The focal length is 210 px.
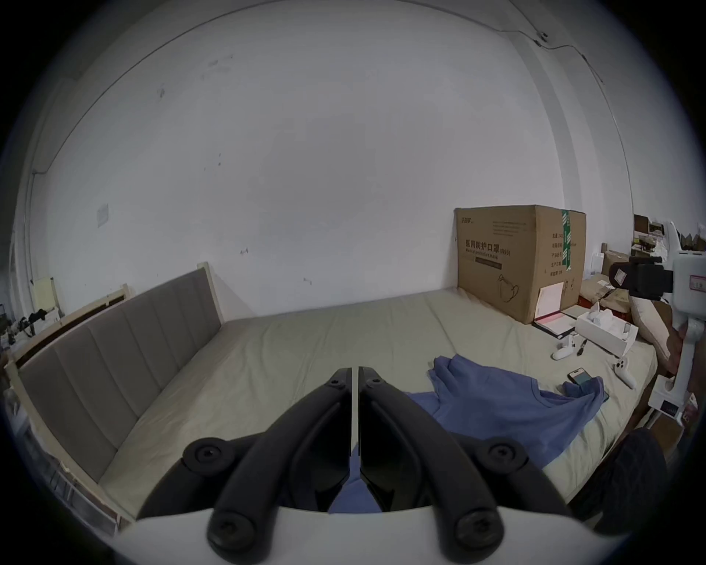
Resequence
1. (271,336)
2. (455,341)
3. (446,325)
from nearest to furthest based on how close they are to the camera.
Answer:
(455,341), (446,325), (271,336)

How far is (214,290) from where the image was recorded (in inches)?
42.81

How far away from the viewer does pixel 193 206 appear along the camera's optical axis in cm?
94.7

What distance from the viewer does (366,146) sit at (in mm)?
998

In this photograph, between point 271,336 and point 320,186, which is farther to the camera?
point 320,186

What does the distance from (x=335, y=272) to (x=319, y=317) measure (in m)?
0.265

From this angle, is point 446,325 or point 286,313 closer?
point 446,325

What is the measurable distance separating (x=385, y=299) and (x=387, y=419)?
1.150 meters

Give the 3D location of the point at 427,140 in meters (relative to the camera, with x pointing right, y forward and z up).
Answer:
(0.446, 1.014, 0.855)

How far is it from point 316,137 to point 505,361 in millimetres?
1318

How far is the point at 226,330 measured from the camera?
996mm

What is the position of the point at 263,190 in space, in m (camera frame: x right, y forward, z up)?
(-0.487, 0.994, 0.503)

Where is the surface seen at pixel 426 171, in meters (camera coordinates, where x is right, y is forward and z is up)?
(0.430, 1.069, 0.654)

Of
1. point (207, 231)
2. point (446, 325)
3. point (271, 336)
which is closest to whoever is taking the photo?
point (446, 325)

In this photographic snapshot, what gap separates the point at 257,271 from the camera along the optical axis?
1104 mm

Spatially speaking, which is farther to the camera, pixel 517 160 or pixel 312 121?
pixel 517 160

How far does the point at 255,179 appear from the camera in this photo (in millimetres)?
971

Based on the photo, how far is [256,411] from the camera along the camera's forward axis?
465 mm

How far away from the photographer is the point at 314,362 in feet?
2.239

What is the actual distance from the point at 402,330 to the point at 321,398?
79.5 cm

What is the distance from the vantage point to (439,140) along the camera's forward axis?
40.03 inches

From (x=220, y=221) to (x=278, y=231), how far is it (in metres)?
0.362

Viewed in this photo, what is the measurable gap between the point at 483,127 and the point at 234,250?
180.7cm
